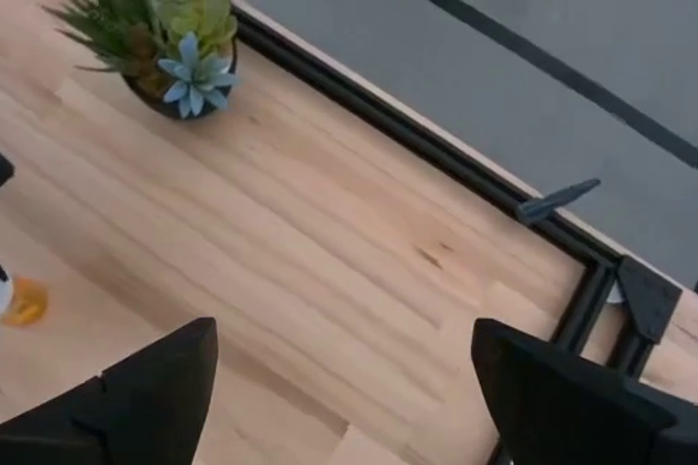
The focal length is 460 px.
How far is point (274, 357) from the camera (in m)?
0.400
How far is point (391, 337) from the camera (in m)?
0.412
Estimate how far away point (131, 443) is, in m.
0.065
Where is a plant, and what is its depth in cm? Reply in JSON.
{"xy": [202, 75], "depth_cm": 36.2}
